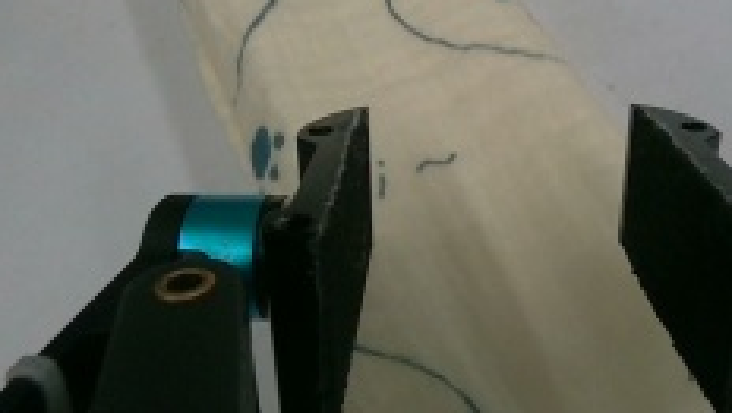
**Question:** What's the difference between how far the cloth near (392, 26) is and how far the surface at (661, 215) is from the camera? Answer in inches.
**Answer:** roughly 2.0 in

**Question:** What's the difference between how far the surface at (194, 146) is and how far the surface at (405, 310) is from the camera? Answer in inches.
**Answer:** roughly 2.9 in

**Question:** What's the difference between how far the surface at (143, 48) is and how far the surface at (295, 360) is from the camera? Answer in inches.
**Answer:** roughly 4.9 in

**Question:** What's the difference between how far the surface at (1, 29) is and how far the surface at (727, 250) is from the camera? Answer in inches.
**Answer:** roughly 6.0 in

